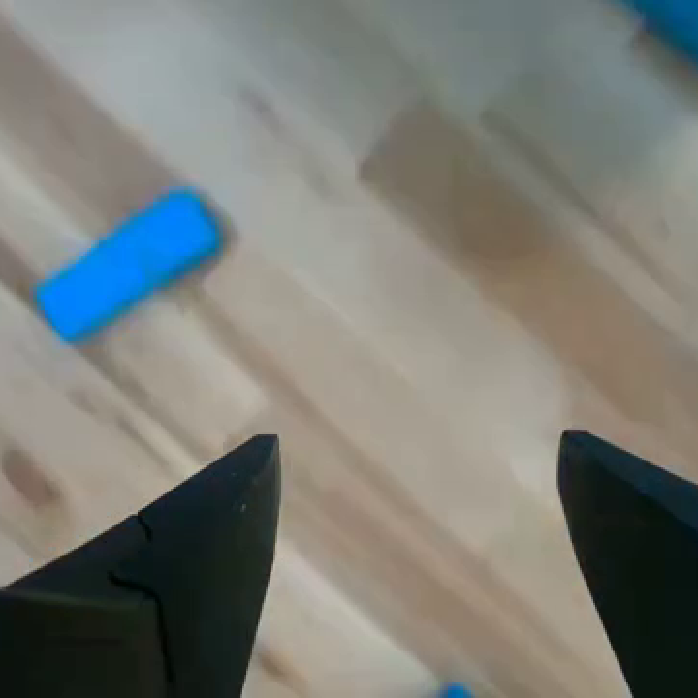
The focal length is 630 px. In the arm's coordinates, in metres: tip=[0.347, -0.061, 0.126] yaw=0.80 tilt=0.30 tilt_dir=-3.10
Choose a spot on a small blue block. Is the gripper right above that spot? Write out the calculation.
Small blue block: at (167, 239)
Spot straight below the gripper: (474, 347)
Gap right in the picture ≈ -0.115 m
Gap up in the picture ≈ 0.040 m
Picture right, in the arm's axes = (cos(yaw), sin(yaw)) = (cos(0.80), sin(0.80)) = (0.697, 0.717)
Picture up, in the arm's axes = (-sin(yaw), cos(yaw)) = (-0.717, 0.697)
Move = gap right × picture right + gap up × picture up = -0.115 × (0.697, 0.717) + 0.040 × (-0.717, 0.697) = (-0.109, -0.055) m
Target = tip + move = (0.347, -0.061) + (-0.109, -0.055) = (0.238, -0.116) m
Length of the move = √((-0.109)² + (-0.055)²) = 0.122 m
Lined up (within 0.02 m)? 0.122 ≥ 0.02, so no
